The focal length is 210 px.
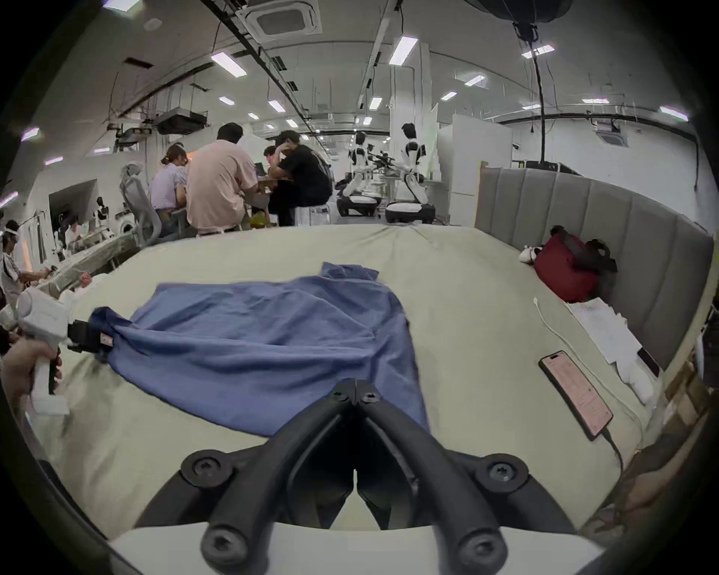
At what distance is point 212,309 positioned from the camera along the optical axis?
341mm

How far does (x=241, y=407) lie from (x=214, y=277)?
16.42 inches

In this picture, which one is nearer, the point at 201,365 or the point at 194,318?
the point at 201,365

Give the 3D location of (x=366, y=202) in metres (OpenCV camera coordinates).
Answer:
(0.106, -1.308, 3.098)

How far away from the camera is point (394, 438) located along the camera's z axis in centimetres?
6.5

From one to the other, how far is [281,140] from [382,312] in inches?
74.27

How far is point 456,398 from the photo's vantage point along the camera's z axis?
8.46 inches

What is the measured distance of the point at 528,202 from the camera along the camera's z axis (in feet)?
2.028

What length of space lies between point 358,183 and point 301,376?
3.437 m

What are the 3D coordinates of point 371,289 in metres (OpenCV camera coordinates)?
(0.021, 0.002, 0.365)

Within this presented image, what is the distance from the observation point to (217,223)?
119.7 cm

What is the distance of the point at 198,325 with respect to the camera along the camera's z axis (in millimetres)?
301

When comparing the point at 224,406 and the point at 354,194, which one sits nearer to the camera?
the point at 224,406

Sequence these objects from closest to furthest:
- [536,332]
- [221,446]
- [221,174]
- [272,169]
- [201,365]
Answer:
[221,446] → [201,365] → [536,332] → [221,174] → [272,169]

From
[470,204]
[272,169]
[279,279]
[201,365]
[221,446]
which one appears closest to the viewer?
[221,446]

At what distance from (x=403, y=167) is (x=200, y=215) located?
2.453 meters

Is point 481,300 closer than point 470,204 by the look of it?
Yes

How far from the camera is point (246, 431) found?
17.1 cm

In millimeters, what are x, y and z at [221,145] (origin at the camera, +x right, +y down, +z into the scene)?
(-932, -961, 1021)

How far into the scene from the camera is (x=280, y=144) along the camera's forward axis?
148.6cm

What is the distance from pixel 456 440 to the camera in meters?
0.170

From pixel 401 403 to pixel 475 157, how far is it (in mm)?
3174

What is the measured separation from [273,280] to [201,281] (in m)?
0.221
